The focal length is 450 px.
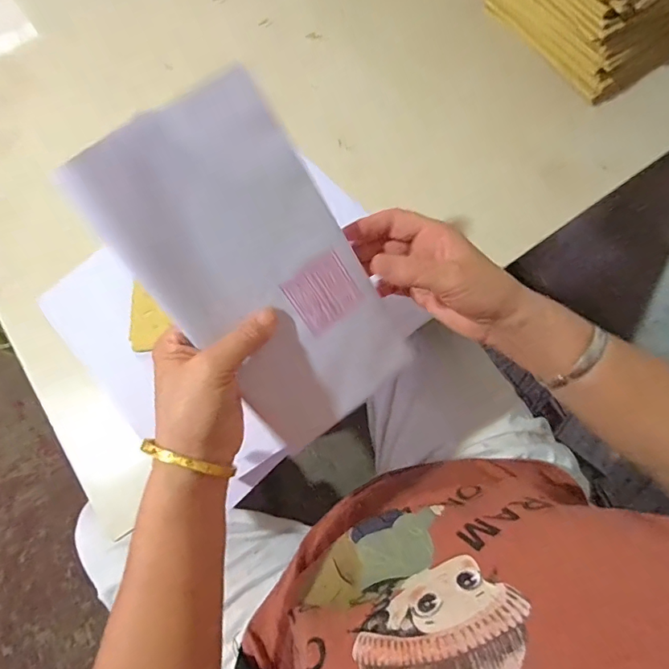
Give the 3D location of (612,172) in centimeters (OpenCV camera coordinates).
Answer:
(32.2, -18.8, 52.2)

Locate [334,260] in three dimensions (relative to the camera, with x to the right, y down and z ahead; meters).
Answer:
(0.000, -0.053, 0.323)

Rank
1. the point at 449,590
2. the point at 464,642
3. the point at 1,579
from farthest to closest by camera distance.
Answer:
the point at 1,579 > the point at 449,590 > the point at 464,642

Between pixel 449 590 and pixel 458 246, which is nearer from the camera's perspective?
pixel 449 590

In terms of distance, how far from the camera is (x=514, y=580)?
0.788 feet

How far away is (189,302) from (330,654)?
0.750ft

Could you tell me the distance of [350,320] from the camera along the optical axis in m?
0.341

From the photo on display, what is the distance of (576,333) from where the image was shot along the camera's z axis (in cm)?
33.2

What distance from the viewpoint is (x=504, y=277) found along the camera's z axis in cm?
33.2

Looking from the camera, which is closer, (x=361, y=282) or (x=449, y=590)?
(x=449, y=590)

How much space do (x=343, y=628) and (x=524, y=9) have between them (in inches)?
25.33

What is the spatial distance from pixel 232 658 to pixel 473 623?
1.113 ft

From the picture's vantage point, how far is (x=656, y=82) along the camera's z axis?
52.8 cm

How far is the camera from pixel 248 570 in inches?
21.66

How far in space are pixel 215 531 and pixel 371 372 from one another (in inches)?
6.31

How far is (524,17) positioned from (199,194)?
1.595ft

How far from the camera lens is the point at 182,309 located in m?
0.295

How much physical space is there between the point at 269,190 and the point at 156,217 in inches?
2.84

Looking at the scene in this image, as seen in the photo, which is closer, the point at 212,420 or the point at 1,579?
the point at 212,420

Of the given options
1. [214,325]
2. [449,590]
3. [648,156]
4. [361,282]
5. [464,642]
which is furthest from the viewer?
[648,156]

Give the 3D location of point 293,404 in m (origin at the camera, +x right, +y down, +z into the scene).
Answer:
(-0.031, 0.054, 0.348)

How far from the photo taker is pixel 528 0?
1.674 feet

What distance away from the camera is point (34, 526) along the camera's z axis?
3.788 ft
